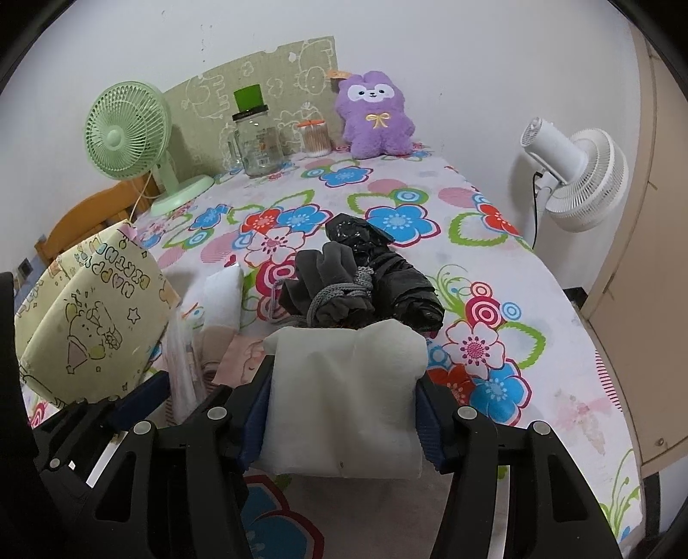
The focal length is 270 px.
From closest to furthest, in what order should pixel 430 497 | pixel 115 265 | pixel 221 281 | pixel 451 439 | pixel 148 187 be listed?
pixel 451 439, pixel 430 497, pixel 115 265, pixel 221 281, pixel 148 187

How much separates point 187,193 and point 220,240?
0.973 ft

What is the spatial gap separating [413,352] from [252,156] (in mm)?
481

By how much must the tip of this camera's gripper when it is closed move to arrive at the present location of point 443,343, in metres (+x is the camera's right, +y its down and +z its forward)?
(0.061, -0.007, 0.023)

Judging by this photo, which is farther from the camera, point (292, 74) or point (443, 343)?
point (292, 74)

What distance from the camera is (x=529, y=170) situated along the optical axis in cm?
55.2

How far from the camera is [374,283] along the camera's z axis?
0.156 meters

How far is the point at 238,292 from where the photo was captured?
20.1 centimetres

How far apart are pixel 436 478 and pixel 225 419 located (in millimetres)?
98

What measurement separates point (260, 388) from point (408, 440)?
0.059 meters

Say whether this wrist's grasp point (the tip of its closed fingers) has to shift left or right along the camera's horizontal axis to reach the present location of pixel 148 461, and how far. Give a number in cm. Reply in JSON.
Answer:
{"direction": "left", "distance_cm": 5.4}

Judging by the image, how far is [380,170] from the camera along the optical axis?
0.381 m

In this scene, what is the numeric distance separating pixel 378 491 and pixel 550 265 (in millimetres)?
1087

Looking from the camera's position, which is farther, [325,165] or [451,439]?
[325,165]

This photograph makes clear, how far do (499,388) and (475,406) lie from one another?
0.062 ft

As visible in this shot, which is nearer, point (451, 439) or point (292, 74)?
point (451, 439)

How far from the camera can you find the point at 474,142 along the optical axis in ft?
1.725

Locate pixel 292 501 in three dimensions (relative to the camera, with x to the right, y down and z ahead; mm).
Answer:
(-24, 101, 99)

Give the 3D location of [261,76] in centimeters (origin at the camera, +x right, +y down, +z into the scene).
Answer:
(-18.0, -49.0, 42.4)

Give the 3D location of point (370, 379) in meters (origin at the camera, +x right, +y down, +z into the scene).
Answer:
(0.011, 0.032, 0.096)

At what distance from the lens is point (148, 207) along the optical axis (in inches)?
22.94

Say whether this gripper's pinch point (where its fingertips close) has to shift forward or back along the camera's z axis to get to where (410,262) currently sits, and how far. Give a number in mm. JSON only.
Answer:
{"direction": "forward", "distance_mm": 81}

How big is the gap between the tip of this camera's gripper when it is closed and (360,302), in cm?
3.6

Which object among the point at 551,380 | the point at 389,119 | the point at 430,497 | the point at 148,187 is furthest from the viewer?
the point at 148,187

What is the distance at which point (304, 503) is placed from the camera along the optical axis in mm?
98

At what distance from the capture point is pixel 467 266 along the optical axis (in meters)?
0.196

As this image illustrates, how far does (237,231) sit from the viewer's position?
0.996 ft
